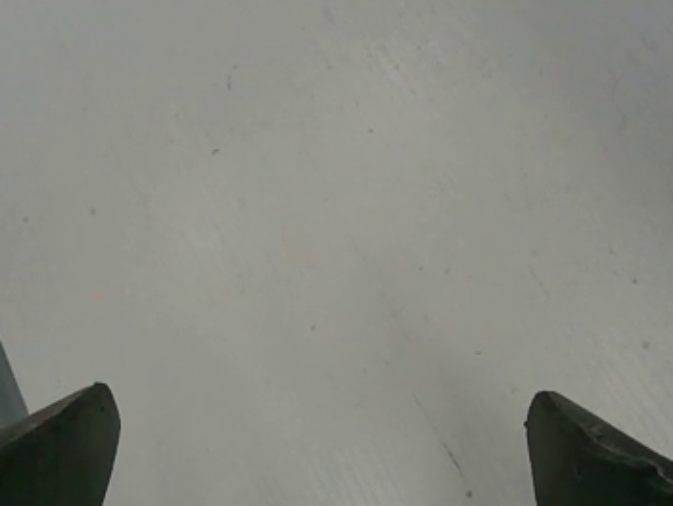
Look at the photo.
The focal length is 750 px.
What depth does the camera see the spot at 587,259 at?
roughly 0.280m

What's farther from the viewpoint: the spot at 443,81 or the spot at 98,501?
the spot at 443,81

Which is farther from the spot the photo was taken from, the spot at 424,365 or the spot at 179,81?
the spot at 179,81

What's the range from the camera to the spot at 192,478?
roughly 0.303m

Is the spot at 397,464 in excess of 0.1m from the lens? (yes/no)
yes

